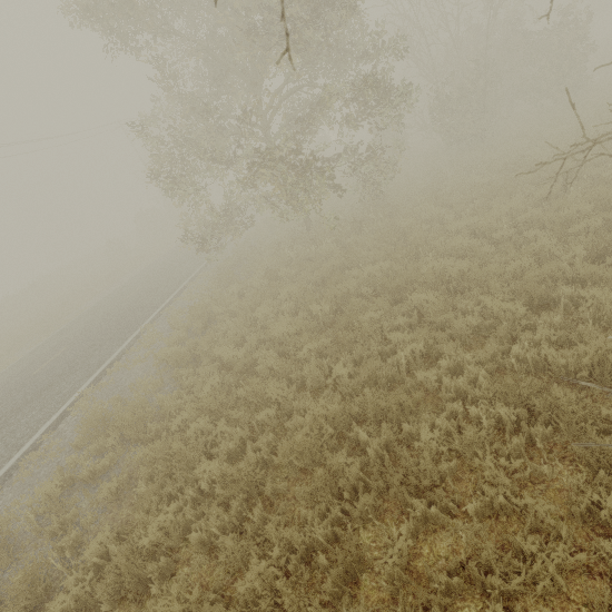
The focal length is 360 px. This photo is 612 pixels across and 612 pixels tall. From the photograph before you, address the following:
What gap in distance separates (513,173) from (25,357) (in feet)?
68.7

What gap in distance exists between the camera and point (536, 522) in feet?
11.5

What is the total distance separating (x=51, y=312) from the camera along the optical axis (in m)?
22.7

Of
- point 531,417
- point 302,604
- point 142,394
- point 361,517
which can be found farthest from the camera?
point 142,394

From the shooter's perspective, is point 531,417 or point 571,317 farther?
point 571,317

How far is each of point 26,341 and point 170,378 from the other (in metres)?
15.3

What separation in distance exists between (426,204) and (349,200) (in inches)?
304

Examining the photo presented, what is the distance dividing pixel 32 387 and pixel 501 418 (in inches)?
521

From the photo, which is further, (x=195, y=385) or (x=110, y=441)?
(x=195, y=385)

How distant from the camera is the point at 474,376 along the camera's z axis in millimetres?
5246

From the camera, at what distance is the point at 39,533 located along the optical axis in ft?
19.1

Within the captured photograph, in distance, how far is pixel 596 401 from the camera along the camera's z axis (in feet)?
14.6

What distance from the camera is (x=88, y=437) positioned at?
7187 millimetres

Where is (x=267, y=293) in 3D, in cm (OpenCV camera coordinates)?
(-117, -38, 1089)

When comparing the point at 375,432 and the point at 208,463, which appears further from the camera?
the point at 208,463

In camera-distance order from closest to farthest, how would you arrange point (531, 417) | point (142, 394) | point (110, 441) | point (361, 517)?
1. point (361, 517)
2. point (531, 417)
3. point (110, 441)
4. point (142, 394)

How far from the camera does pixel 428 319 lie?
22.1ft

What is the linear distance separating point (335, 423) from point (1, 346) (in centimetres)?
2192

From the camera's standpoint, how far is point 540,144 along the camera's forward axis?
14.7 m

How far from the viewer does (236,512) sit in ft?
15.4

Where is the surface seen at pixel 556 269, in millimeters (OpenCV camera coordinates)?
(4522, -643, 6401)
